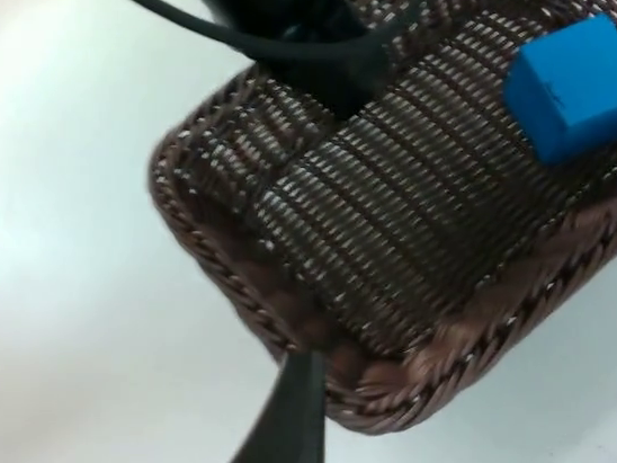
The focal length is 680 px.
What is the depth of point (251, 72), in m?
0.406
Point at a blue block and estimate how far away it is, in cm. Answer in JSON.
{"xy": [578, 86], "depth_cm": 36.8}
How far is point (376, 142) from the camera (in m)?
0.437
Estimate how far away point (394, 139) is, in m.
0.438
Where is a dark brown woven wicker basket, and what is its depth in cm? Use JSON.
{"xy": [400, 240], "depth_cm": 41.8}
